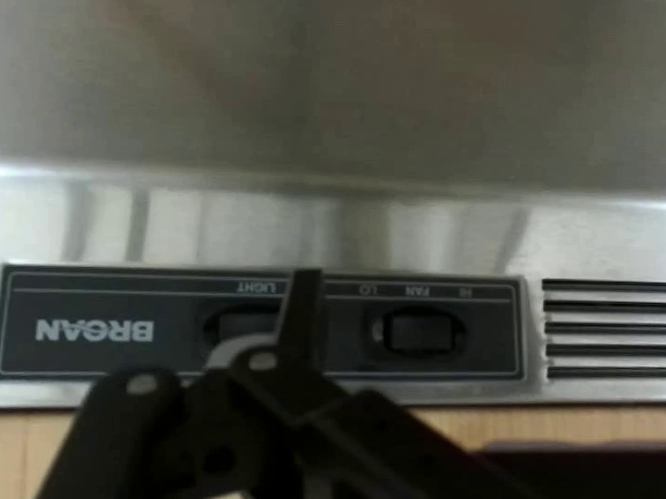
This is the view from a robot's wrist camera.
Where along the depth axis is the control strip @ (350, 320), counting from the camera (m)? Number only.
0.195

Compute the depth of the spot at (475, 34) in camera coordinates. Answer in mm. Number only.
152

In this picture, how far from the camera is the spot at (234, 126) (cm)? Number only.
17.8

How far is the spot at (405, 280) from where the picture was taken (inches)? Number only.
7.8

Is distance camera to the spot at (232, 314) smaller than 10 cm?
No.

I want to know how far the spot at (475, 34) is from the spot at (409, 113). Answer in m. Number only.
0.030

